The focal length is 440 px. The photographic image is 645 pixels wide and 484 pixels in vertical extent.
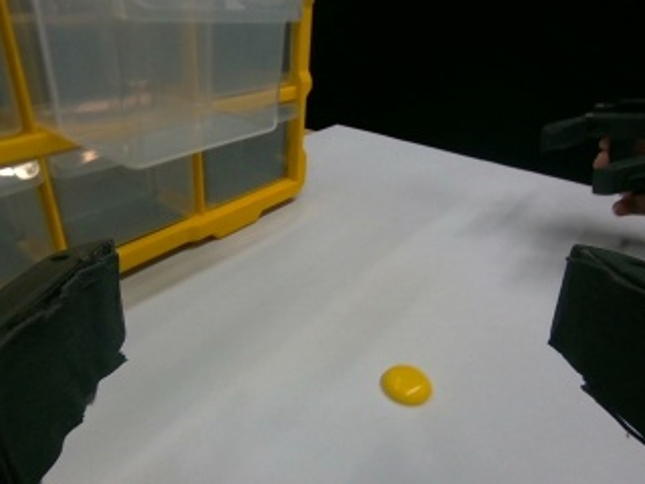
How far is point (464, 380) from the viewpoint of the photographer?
0.894ft

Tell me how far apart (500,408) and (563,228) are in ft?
0.902

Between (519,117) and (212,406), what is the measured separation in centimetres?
65.2

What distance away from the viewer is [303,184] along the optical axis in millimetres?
473

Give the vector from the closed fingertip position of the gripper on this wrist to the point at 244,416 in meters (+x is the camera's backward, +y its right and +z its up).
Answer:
(-0.121, -0.045, -0.087)

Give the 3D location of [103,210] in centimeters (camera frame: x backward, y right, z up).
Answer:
(-30.3, -15.6, 2.2)

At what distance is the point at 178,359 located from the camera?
26.5 cm

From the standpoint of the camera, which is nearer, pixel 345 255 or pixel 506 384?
pixel 506 384

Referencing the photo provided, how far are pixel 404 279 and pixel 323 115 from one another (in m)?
0.574

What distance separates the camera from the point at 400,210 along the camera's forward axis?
18.75 inches

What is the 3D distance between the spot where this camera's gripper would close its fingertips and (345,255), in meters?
0.275

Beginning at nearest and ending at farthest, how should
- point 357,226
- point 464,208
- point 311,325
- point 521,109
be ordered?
point 311,325 → point 357,226 → point 464,208 → point 521,109

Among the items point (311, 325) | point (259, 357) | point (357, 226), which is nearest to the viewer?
point (259, 357)

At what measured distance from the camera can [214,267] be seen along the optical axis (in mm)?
354

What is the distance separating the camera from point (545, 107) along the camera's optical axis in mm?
674

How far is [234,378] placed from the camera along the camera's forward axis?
0.842 feet

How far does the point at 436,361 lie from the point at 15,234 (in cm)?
27.6

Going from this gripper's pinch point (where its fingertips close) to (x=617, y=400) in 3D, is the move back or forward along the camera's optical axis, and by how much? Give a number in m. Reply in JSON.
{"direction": "back", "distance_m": 0.035}

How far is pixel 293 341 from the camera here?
0.947 ft

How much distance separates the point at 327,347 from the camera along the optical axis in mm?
287

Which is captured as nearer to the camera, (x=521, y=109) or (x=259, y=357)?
(x=259, y=357)

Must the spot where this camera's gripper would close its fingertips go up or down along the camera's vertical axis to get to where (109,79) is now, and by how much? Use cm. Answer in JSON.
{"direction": "up", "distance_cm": 8.5}

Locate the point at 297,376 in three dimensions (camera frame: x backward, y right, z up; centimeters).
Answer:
(-26.3, -1.6, -8.1)

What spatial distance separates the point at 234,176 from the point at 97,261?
1.067 feet

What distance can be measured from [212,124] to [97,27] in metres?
0.073

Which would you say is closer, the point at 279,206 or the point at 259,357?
the point at 259,357

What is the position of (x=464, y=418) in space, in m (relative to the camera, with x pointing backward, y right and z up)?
(-0.248, 0.079, -0.098)
